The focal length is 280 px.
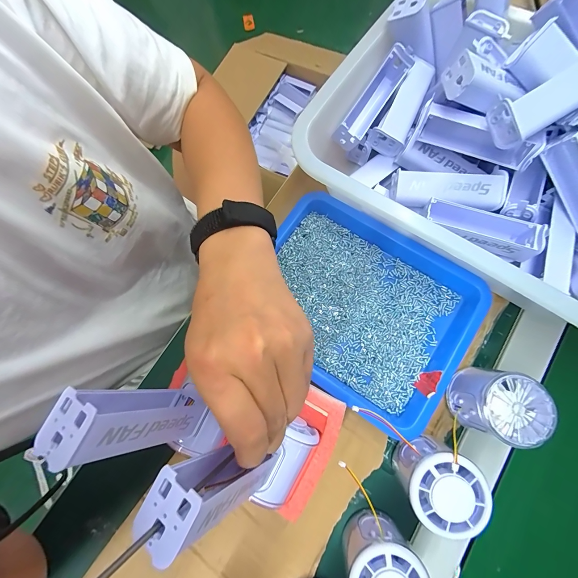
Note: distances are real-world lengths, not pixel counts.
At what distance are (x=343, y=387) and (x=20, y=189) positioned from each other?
291 mm

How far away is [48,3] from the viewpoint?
174 mm

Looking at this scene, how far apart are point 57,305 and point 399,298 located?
312 millimetres

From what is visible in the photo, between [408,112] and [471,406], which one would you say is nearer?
[471,406]

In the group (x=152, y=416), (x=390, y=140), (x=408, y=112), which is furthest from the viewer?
(x=408, y=112)

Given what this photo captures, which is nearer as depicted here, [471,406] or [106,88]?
[106,88]

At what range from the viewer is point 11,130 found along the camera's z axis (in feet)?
0.541

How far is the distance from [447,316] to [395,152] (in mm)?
185

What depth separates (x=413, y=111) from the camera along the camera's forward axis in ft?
1.184

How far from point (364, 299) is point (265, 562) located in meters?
0.255

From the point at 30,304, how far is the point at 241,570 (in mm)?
282

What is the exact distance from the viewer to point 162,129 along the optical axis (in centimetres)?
26.5

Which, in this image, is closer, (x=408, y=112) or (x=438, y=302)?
(x=438, y=302)

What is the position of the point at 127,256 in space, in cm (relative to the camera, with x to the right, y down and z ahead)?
(-15.4, -3.1, 27.1)

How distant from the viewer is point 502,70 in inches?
9.93

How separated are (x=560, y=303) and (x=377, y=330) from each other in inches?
5.54

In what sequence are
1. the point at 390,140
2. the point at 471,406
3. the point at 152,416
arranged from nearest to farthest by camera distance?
the point at 152,416, the point at 471,406, the point at 390,140

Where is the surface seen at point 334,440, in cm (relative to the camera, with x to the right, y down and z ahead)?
(3.7, 12.2, 22.8)

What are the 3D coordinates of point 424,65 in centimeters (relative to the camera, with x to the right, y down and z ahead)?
(14.5, -24.0, 30.4)

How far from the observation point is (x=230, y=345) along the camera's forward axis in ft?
0.479

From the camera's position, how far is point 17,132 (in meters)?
0.168

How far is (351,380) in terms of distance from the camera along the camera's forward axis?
0.281 m

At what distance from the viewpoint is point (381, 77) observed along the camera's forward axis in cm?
31.9
